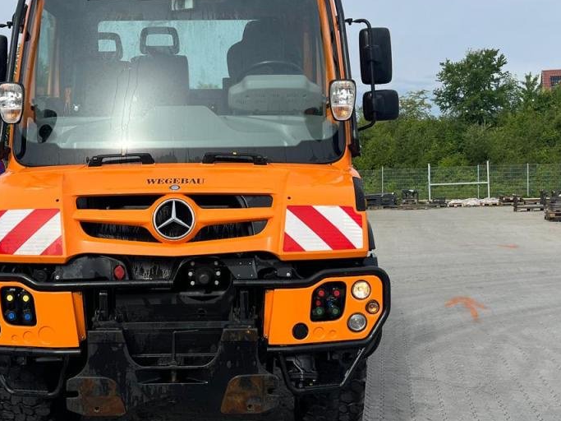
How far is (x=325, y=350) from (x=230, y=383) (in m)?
0.48

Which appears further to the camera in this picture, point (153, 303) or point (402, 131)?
point (402, 131)

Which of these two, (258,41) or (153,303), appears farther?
(258,41)

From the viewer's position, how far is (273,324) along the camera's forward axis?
397 centimetres

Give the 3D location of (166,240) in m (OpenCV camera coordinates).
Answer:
(-0.55, 0.14, 4.00)

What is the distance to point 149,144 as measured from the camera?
4593 millimetres

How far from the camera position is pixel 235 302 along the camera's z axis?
4.04 metres

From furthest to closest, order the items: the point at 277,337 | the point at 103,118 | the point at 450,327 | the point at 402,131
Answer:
the point at 402,131, the point at 450,327, the point at 103,118, the point at 277,337

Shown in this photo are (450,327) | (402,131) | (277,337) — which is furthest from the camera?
(402,131)

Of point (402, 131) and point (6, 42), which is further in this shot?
point (402, 131)

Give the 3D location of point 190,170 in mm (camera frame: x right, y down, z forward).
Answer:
(-455, -202, 4245)

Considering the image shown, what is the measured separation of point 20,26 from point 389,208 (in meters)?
37.9

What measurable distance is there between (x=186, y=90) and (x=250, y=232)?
113 cm

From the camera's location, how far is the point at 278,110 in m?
4.76

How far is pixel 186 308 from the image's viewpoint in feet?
13.1

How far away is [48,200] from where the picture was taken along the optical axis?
13.2 feet

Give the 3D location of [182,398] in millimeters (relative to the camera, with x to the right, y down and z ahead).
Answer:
(-476, 912, 4079)

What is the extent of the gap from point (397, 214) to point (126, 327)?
3261 cm

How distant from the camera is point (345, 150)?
472 cm

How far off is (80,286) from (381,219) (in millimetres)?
28130

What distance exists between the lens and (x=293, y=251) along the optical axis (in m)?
4.04

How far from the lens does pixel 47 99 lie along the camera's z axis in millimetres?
4771

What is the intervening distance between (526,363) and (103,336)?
167 inches
